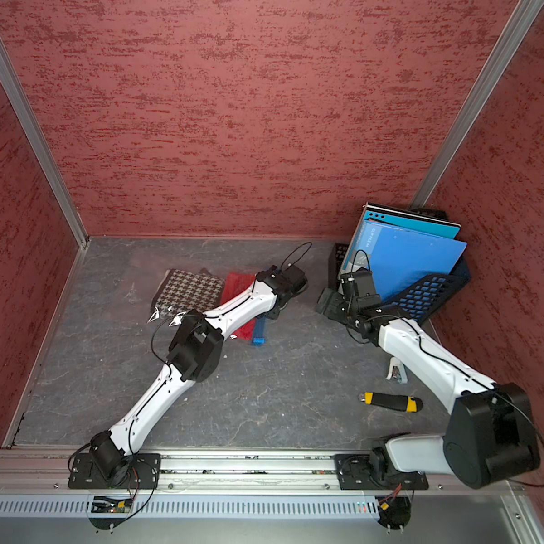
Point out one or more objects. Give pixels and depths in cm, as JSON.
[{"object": "teal document folder", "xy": [372, 214], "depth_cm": 87.6}]
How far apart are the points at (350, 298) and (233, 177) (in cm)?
54.9
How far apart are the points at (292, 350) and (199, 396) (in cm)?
29.5
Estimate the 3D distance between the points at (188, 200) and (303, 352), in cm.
61.7
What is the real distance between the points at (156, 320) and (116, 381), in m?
0.197
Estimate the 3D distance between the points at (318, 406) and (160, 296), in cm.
54.2
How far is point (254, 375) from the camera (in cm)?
90.6
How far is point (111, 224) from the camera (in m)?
1.223
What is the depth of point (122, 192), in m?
1.108
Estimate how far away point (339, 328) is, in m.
0.998
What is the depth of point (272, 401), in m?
0.860
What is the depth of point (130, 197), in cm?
111.9
